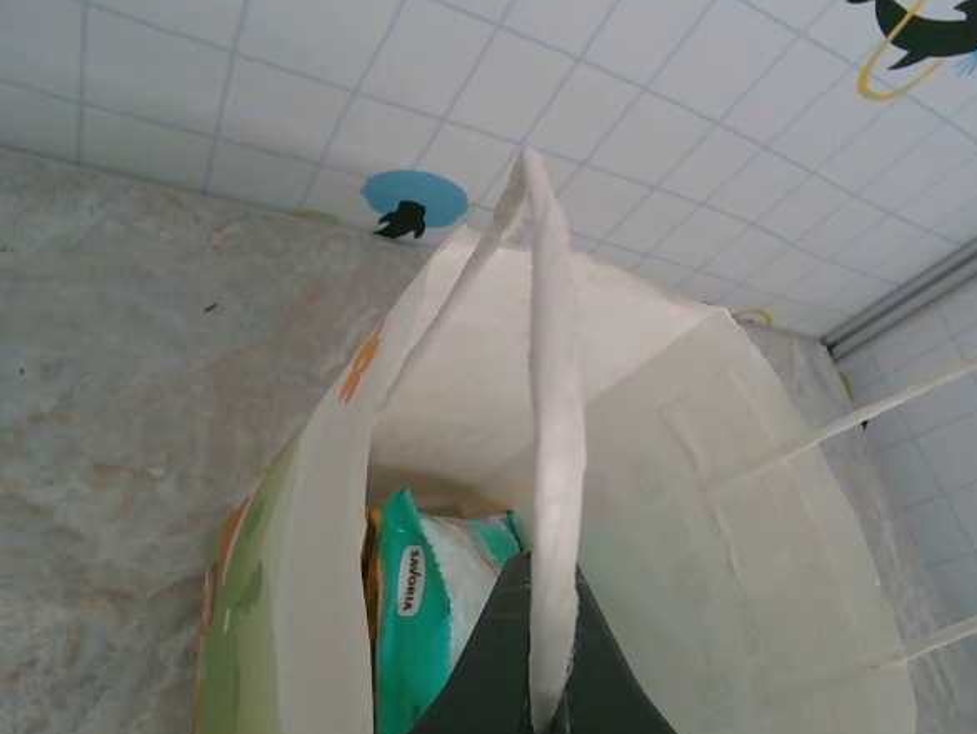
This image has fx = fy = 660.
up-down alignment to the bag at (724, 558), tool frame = down by 4.3 in
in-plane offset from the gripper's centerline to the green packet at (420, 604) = left by 1.5 in, down by 3.8 in
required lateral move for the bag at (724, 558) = right
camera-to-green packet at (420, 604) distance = 8.5 in
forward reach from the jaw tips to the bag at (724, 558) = 4.7 in
